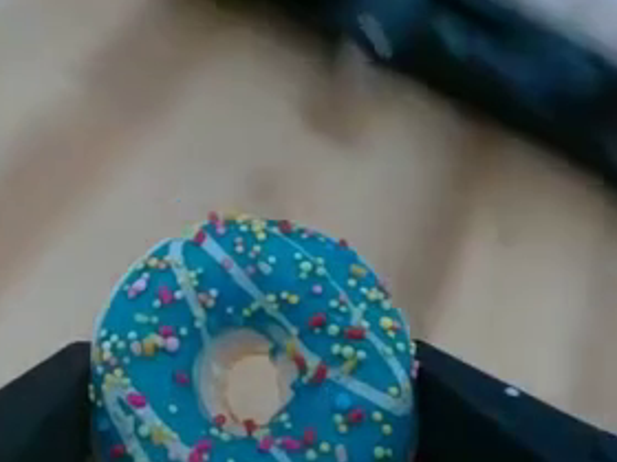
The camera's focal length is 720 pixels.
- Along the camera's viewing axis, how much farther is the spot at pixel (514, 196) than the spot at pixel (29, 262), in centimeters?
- I'd say 9.7 cm.
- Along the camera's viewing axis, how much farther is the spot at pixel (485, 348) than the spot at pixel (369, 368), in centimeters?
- I'd say 18.2 cm.
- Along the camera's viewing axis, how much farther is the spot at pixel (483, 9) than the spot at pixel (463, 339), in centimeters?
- I'd say 8.2 cm.
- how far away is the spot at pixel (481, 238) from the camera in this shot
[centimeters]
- The depth is 30.1 cm.
